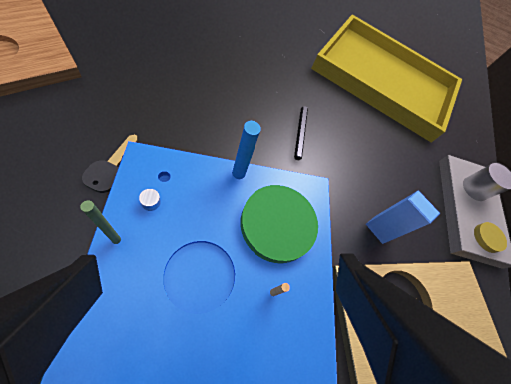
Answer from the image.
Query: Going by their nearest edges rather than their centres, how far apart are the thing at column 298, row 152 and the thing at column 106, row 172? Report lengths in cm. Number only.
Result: 13.8
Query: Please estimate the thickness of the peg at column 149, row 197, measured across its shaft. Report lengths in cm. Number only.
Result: 1.2
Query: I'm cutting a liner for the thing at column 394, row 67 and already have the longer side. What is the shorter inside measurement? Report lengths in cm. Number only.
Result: 9.7
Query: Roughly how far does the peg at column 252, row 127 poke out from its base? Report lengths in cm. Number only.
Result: 5.2
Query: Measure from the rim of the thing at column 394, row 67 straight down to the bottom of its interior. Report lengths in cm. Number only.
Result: 1.4
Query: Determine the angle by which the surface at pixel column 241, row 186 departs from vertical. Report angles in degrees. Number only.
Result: 90
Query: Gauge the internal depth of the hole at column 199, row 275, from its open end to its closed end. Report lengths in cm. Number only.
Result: 0.4
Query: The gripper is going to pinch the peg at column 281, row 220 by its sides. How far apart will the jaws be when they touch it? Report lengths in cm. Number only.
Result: 5.3
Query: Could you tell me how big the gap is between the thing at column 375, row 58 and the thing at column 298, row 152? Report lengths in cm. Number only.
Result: 6.3
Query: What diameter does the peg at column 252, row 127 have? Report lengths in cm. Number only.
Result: 1.0
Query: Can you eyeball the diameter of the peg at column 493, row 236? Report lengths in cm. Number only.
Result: 2.7
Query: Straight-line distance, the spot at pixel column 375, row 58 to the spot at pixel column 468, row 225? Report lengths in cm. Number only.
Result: 22.4
